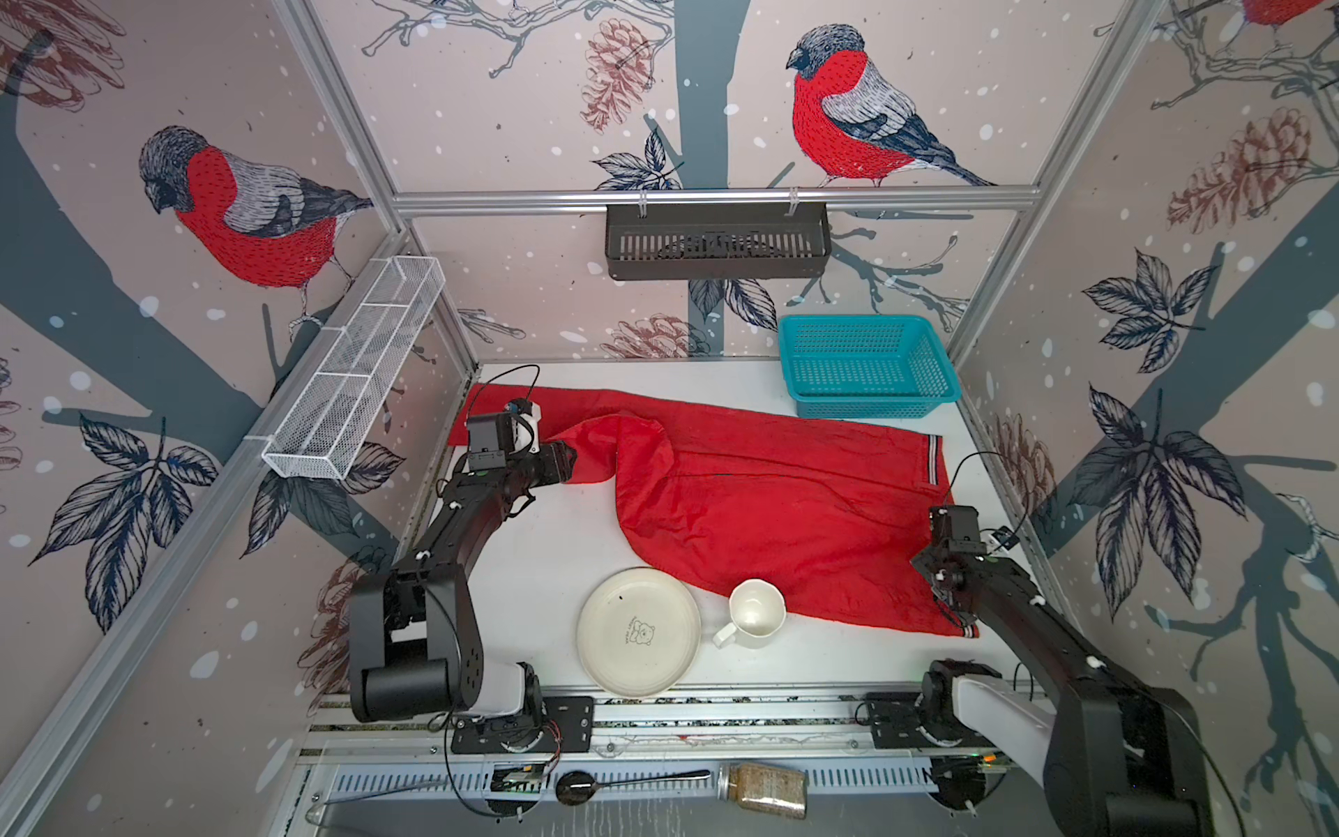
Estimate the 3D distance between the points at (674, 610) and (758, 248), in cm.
74.4
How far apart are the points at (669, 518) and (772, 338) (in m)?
0.531
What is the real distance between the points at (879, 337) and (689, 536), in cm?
67.5
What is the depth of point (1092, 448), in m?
0.828
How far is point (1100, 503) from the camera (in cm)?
81.9
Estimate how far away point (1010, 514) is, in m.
0.996
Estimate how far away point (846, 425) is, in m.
1.106
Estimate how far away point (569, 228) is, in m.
1.046
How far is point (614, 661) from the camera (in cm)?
80.2
